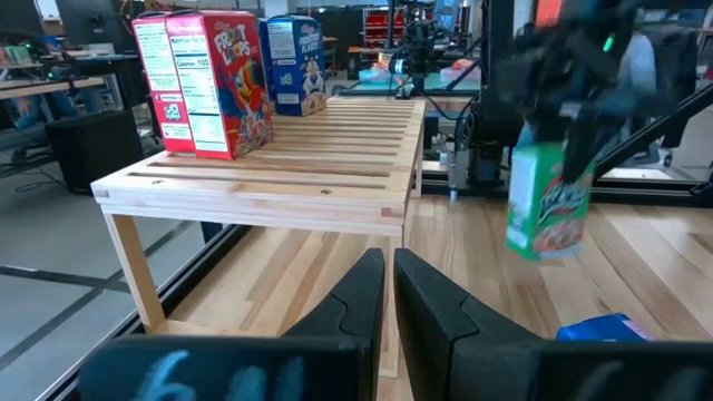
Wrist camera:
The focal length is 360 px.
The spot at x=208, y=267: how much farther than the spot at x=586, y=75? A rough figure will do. 15 cm
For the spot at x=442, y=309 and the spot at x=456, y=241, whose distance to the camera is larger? the spot at x=456, y=241
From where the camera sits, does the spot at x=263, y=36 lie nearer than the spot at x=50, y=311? yes
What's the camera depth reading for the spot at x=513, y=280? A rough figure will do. 43 cm
